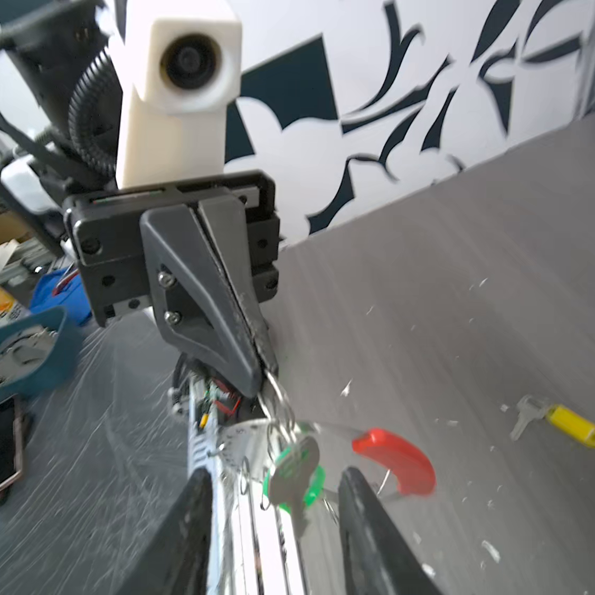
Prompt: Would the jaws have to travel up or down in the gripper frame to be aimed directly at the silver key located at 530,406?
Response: Shift down.

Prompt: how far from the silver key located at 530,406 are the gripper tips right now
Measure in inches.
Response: 16.2 in from the fingertips.

